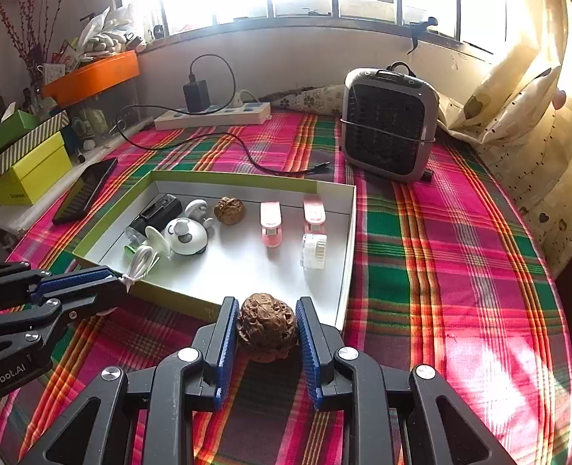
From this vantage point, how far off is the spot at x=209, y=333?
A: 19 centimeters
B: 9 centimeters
B

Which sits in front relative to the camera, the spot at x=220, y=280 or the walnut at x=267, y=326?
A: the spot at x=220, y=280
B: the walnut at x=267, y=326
B

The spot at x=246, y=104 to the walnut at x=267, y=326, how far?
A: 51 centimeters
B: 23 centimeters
A

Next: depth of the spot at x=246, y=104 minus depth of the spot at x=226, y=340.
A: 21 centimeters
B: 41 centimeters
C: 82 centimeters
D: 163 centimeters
B

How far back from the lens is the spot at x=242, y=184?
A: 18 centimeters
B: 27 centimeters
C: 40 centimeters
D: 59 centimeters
B

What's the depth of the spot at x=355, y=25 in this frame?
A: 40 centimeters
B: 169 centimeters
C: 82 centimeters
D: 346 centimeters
A

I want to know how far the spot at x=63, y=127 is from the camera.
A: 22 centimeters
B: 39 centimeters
B

